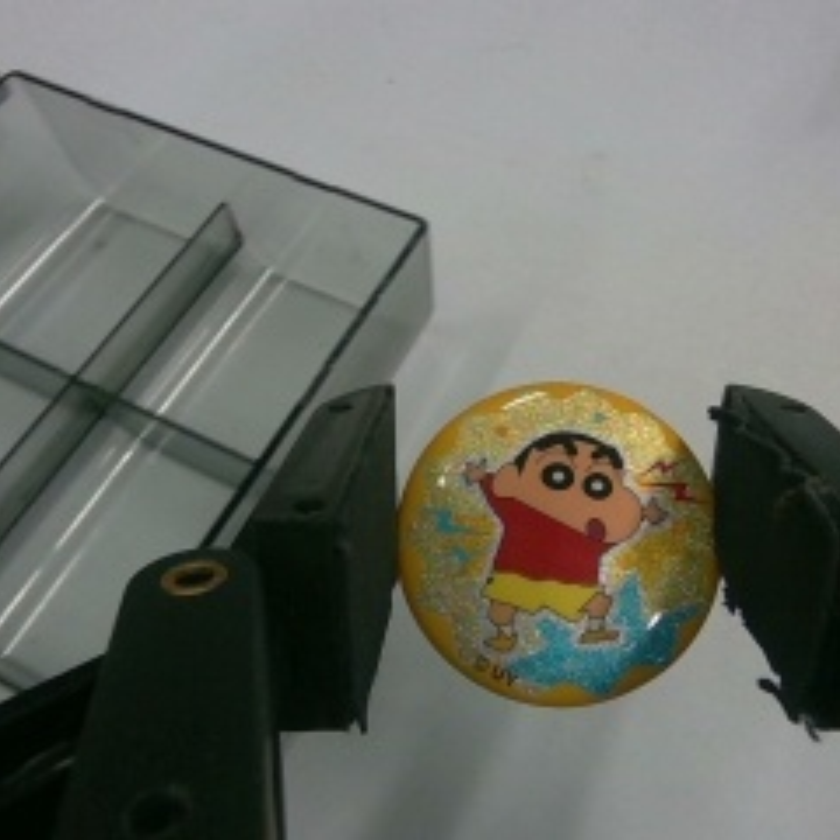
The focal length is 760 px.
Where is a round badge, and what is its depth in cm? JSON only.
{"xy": [554, 512], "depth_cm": 8.9}
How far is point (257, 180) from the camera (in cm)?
18.3
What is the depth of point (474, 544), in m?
0.089
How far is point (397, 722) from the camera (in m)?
0.163
